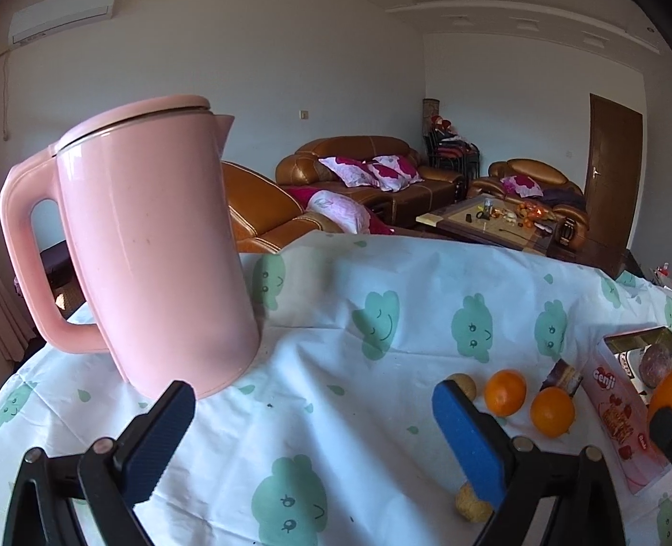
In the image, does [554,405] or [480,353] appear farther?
[480,353]

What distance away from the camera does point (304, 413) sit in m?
0.183

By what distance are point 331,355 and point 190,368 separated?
0.363 feet

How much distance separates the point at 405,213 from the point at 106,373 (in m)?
2.388

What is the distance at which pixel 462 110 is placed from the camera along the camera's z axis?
3667 mm

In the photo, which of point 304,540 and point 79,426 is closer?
point 304,540

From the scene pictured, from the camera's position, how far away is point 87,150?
112 mm

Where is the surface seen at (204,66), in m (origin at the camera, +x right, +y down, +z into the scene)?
(-0.963, -1.647, 1.681)

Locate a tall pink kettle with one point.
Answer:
(150,246)

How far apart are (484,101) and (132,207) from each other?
473.8cm

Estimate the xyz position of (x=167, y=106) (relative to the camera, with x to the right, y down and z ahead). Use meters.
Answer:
(-0.096, -0.103, 0.132)

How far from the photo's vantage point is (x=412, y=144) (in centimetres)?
394.4

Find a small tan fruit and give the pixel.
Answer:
[465, 382]

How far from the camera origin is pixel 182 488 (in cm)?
12.5

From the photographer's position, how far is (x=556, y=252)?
8.130ft

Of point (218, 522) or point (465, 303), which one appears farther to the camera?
point (465, 303)

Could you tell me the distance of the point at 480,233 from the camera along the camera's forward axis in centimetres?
146.7

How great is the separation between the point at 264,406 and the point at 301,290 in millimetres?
120

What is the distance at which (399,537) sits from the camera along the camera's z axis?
10.5 centimetres
